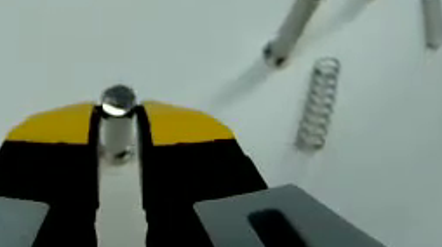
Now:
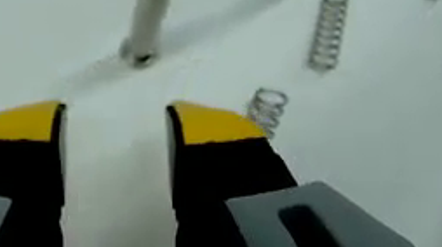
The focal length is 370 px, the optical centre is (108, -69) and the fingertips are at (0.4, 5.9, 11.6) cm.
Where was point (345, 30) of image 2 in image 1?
[337, 102]
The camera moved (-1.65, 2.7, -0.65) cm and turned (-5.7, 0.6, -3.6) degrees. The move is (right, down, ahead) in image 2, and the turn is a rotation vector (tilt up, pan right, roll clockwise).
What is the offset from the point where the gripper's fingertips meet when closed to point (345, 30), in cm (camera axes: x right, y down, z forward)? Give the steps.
In image 1: (337, 102)
Lens distortion: too large to triangulate
Estimated depth ≈ 17.6 cm
Right of the camera ≈ 13.6 cm
Down from the camera ≈ 5.7 cm
From the fingertips = (right, down, depth) − fingertips = (13.6, 5.7, 17.6) − (0.4, 5.9, 11.6) = (13.2, -0.2, 6.0) cm
Would the fingertips close on that exact spot? no
